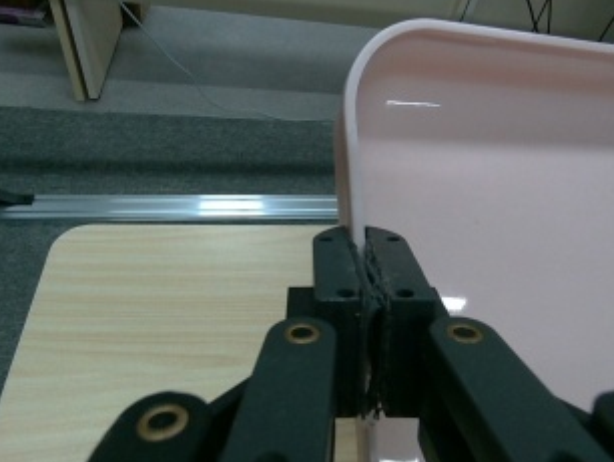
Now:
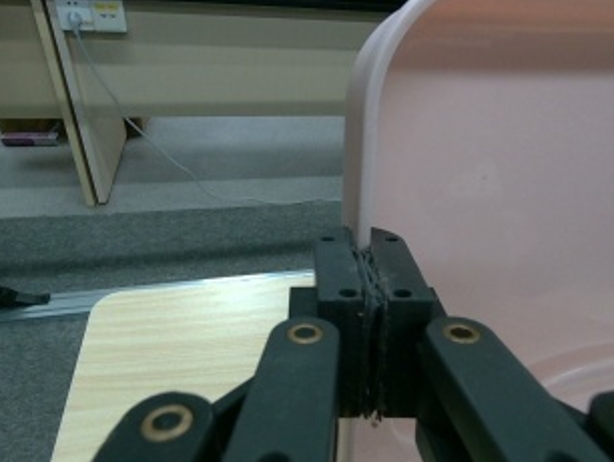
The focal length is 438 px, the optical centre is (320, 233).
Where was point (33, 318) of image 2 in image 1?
[15, 219]
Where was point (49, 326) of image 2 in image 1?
[32, 229]
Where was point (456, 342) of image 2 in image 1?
on the gripper
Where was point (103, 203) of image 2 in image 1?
[94, 99]
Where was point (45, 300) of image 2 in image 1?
[28, 200]
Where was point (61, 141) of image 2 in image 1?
[48, 22]
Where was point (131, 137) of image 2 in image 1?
[127, 26]
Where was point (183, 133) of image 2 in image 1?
[186, 28]
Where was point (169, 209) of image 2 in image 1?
[166, 114]
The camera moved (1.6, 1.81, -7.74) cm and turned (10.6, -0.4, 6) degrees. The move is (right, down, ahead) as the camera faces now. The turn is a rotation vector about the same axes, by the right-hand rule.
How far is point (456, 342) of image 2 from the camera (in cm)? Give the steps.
Same point in image 1: it moves with the camera, so can't triangulate
Depth by eye ≈ 6.9 cm
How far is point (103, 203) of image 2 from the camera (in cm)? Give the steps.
Same point in image 1: (94, 99)
Lens distortion: small
With the camera's turn undone = (94, 99) rotated by (-10.6, 0.4, -6) degrees = (97, 207)
Shift in x = 97 - 103 = -6 px, too small to triangulate
Depth by eye ≈ 156.9 cm
